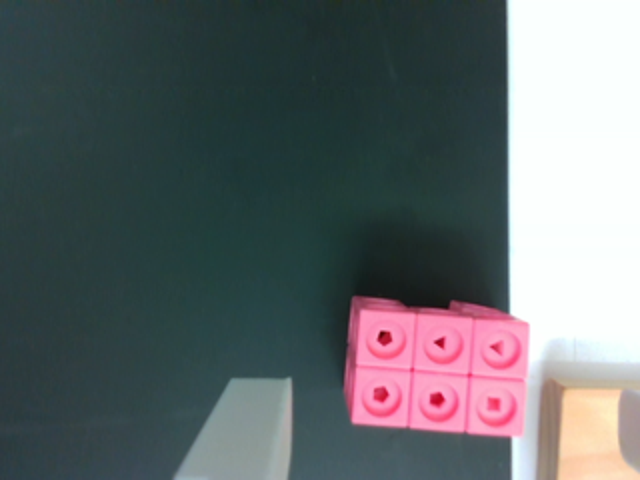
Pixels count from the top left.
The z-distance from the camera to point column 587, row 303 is 0.25 m.
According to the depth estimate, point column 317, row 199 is 0.24 m from the camera.
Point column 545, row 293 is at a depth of 0.25 m.
